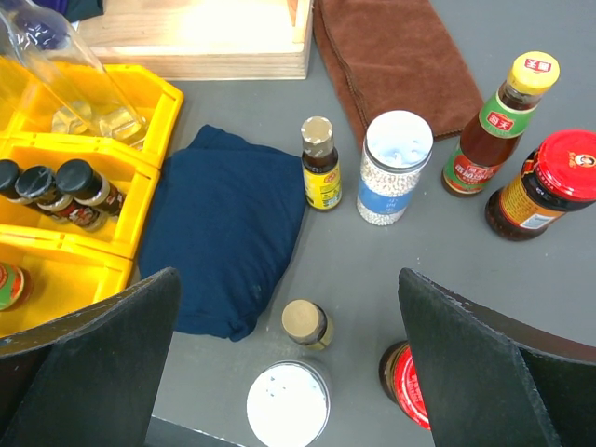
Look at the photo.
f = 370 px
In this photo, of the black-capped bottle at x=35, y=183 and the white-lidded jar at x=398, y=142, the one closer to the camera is the white-lidded jar.
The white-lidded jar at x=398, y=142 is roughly 51 millimetres across.
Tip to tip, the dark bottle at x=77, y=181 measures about 81 millimetres.
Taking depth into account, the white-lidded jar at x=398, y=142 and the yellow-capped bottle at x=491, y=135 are 93 millimetres apart.
